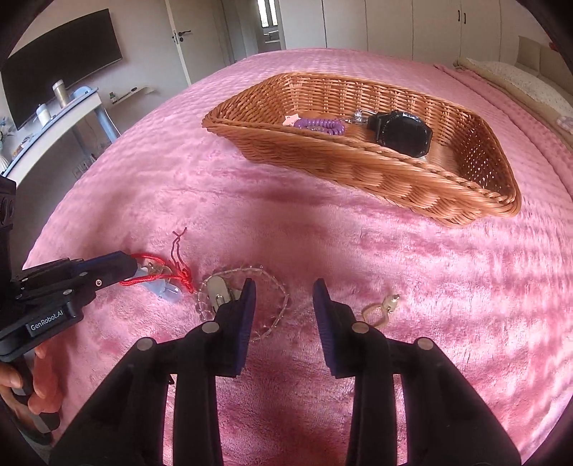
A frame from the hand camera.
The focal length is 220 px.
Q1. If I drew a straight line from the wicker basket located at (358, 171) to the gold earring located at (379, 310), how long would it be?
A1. 0.099 m.

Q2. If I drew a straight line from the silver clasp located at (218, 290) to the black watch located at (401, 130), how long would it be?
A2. 0.191 m.

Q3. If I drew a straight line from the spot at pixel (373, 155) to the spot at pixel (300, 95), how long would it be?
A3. 0.219 m.

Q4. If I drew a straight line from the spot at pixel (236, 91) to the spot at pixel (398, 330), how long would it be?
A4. 0.515 m.

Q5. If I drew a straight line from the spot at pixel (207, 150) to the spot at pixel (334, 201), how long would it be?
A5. 0.177 m.

